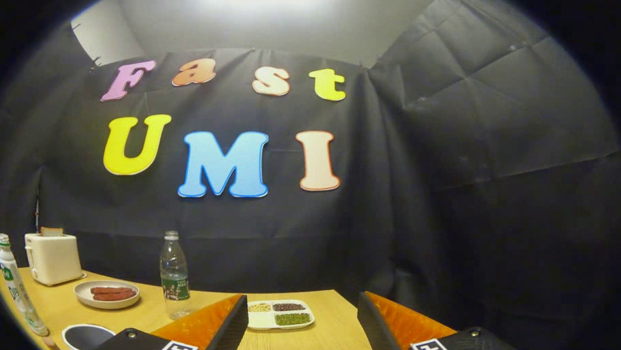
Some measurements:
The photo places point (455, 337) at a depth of 5.5 cm.
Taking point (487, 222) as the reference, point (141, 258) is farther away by 12.3 cm.
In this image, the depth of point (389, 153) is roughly 83.9 cm.
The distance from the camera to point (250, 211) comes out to 75.6 cm.
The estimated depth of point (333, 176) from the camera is 84.9 cm.
